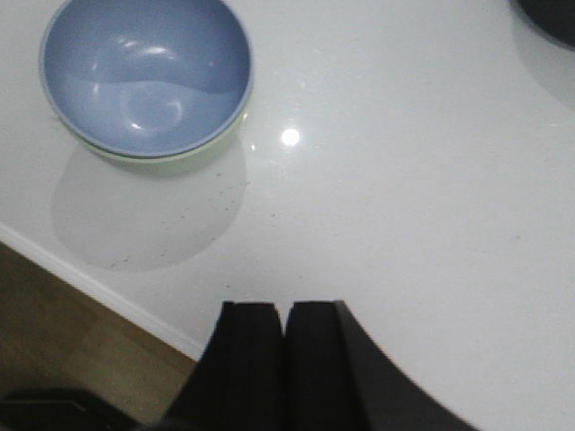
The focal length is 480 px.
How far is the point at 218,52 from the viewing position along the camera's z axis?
0.358 meters

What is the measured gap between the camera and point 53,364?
40.84 inches

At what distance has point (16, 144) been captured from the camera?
36.6cm

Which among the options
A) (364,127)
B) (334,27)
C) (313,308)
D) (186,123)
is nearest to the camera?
(313,308)

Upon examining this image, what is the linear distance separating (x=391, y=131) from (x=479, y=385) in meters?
0.194

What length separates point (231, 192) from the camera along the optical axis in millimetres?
361

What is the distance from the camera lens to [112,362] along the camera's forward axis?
41.19 inches

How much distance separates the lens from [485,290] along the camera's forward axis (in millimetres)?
343

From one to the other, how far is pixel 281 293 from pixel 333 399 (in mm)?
249

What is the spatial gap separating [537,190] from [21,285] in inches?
42.96

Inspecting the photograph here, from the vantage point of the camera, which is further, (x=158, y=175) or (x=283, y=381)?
(x=158, y=175)

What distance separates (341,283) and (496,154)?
16.7 centimetres

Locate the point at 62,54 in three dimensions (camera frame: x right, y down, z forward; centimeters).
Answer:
(-15.0, -10.7, 32.1)

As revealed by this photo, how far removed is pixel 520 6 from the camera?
1.498 ft

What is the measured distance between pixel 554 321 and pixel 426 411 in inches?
12.11

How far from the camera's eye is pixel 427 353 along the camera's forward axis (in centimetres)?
32.3

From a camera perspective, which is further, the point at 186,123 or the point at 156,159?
the point at 186,123

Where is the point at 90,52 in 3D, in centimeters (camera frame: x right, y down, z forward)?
(-14.0, -11.6, 34.2)

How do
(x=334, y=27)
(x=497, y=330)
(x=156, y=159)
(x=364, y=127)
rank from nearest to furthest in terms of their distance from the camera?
1. (x=156, y=159)
2. (x=497, y=330)
3. (x=364, y=127)
4. (x=334, y=27)

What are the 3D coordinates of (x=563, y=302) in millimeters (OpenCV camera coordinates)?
(190, 60, 343)

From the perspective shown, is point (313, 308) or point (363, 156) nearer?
point (313, 308)

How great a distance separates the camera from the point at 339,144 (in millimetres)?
384

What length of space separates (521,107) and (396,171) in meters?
0.126
